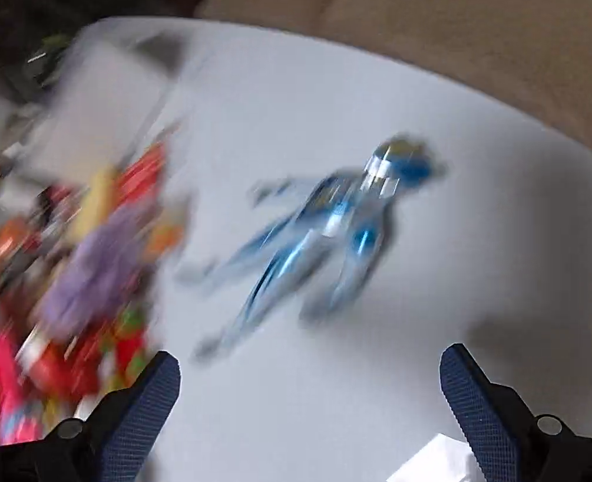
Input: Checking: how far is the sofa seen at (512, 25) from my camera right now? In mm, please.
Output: 501
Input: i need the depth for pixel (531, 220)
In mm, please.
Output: 126
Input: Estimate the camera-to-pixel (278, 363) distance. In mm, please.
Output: 177
